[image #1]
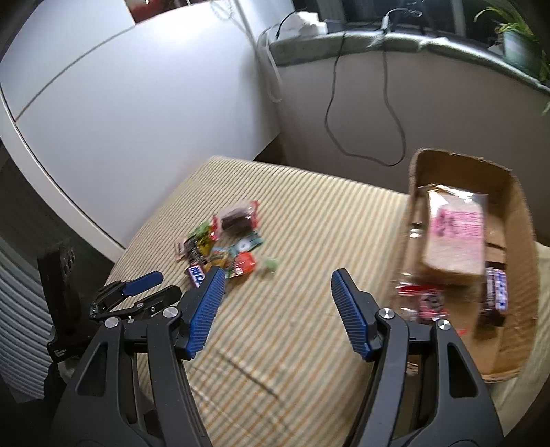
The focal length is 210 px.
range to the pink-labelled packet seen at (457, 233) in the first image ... 0.167 m
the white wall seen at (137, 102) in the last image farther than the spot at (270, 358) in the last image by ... 0.137 m
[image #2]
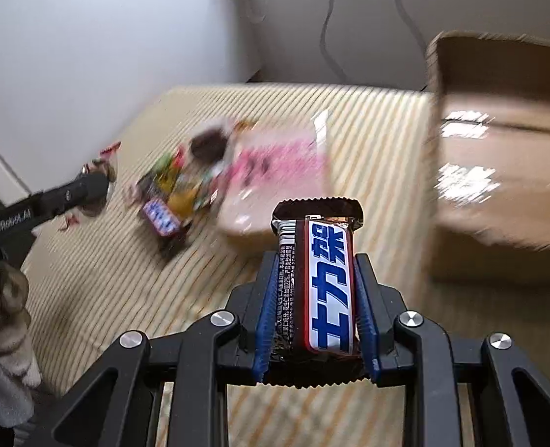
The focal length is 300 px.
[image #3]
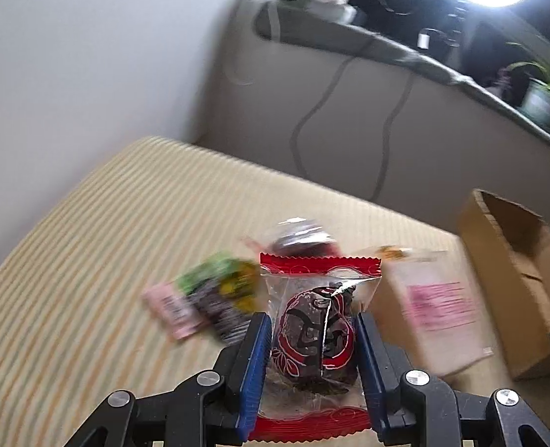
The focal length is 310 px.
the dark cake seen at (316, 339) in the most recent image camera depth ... 0.101 m
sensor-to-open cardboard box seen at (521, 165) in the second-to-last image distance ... 0.191 m
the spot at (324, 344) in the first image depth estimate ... 0.186 m
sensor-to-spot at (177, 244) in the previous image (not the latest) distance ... 0.256 m
